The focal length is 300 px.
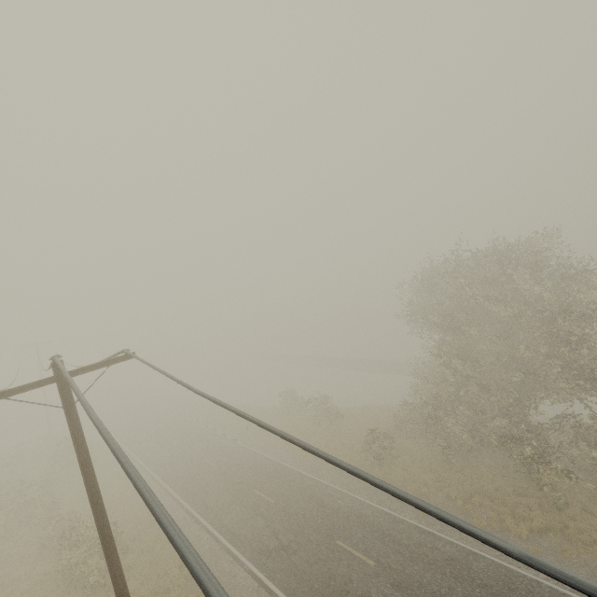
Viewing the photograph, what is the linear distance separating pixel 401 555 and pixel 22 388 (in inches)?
663

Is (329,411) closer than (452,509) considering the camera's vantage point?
No

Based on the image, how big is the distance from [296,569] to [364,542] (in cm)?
363

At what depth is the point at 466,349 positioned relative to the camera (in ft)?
68.0

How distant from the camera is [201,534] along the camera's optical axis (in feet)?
57.6

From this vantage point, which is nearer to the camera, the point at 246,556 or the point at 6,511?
the point at 246,556

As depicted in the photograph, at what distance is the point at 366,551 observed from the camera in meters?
14.6

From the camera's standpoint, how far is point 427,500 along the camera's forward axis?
18016 mm

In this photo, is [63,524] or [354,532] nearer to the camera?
[354,532]

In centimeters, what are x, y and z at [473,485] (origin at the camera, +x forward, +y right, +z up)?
(1894, 1110, -1187)

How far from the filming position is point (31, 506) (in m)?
19.4

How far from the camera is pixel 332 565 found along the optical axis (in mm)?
14086

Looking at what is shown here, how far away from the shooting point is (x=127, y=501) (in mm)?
21609

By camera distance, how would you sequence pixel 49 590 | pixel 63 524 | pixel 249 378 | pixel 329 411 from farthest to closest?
pixel 249 378, pixel 329 411, pixel 63 524, pixel 49 590

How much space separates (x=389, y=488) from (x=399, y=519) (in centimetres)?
1869

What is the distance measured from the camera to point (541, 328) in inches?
641

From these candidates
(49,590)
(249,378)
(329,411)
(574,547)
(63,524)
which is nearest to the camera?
(574,547)

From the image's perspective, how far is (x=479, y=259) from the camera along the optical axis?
19969 millimetres

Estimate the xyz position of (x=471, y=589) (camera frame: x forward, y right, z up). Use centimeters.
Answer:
(1222, 708, -1189)

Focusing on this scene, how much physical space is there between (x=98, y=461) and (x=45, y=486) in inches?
219
